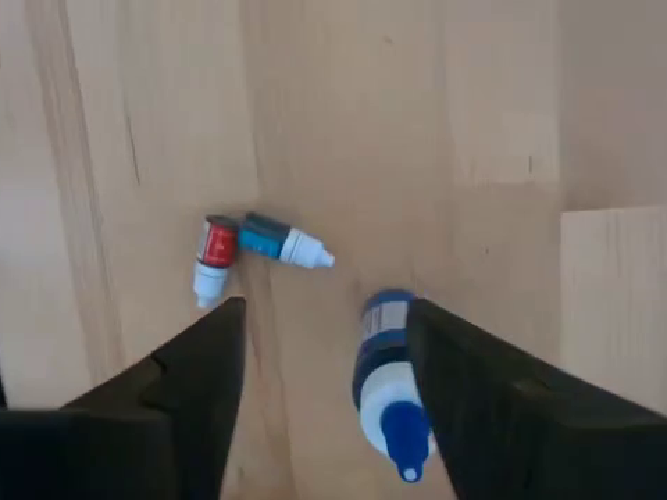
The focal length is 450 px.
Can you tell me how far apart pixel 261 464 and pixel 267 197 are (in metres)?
0.152

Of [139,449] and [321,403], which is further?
[321,403]

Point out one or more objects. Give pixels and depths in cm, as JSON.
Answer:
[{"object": "red-labelled vial", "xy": [210, 257], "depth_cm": 22.1}, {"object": "upright blue-capped white dropper bottle", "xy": [385, 385], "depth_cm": 14.3}, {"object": "teal-banded vial", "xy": [280, 242], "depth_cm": 21.6}]

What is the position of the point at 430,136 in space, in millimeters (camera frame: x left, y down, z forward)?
(-44, -53, 217)

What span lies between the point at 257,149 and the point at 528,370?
18.1 centimetres

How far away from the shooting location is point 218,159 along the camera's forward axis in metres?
0.229

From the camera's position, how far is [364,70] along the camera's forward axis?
0.703 feet

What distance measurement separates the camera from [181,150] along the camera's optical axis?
23.0 centimetres

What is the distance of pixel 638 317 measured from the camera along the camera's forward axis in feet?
0.725

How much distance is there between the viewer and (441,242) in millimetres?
225

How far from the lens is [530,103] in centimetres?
21.0

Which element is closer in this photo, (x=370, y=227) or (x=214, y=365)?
(x=214, y=365)

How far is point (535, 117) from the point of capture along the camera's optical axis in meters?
0.211

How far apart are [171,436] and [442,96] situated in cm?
19.5

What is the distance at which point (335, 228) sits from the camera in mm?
229

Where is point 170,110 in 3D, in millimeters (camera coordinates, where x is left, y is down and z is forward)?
(85, -72, 227)

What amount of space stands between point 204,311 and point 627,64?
0.753 ft

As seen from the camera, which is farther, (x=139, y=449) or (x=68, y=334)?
(x=68, y=334)
